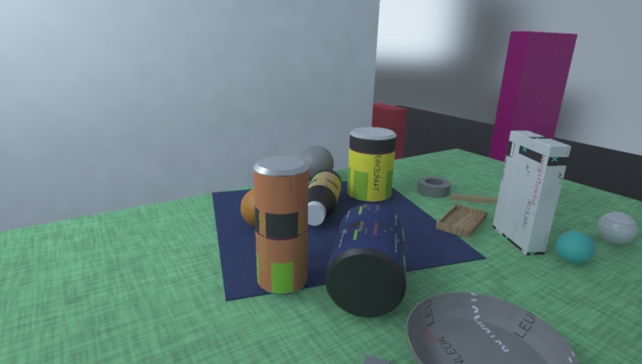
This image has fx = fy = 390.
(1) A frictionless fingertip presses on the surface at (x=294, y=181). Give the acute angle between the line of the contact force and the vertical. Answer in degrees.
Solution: 90
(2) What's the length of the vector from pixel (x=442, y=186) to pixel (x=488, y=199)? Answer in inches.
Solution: 3.0
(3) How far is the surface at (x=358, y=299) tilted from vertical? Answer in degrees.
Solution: 0
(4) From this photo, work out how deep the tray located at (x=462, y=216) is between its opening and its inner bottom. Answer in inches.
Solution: 0.3
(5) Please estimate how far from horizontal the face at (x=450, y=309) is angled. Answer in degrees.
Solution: 61
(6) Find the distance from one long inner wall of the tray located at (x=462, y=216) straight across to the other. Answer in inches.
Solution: 1.7
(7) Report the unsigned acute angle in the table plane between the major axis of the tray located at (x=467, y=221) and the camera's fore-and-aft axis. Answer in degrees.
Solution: 36
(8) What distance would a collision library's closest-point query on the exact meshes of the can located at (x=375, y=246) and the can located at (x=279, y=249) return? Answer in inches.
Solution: 1.0
